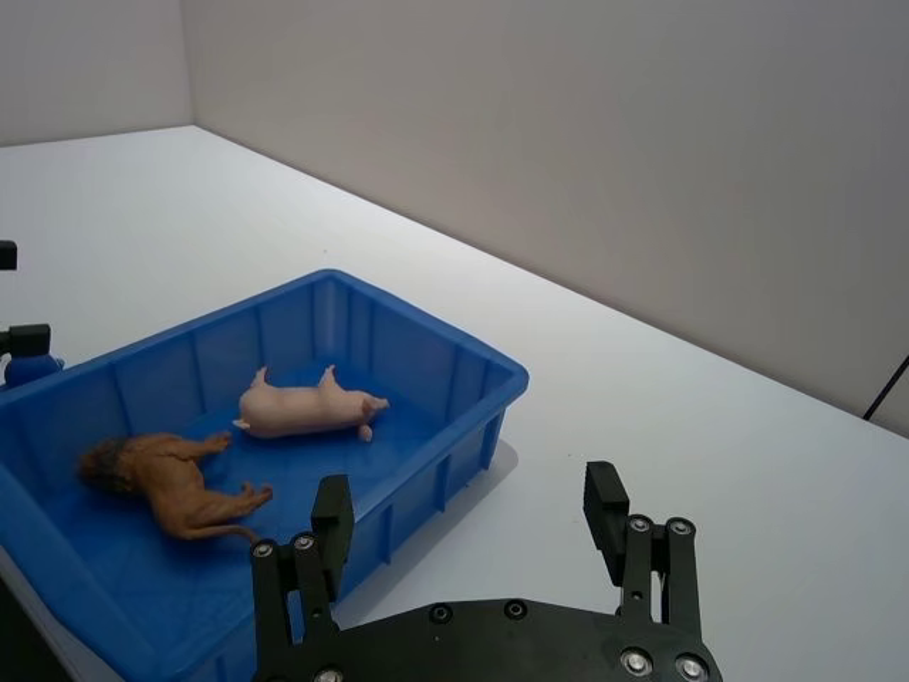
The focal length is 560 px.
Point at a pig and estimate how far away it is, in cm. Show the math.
Location: (314, 407)
Endpoints: (241, 400), (389, 404)
Apparent span = sqrt((389 - 241)^2 + (404 - 400)^2) = 148 px
Actual span: about 9.5 cm
Distance = focal length * actual span / apparent span = 560 * 9.5 / 148 = 35.9 cm
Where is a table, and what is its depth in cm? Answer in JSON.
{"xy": [469, 519], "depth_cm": 33.3}
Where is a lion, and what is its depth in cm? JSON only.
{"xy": [172, 485], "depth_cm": 28.2}
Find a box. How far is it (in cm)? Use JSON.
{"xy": [428, 357], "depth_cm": 38.1}
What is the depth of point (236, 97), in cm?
81.2
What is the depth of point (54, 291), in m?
0.477
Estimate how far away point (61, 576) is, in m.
0.198
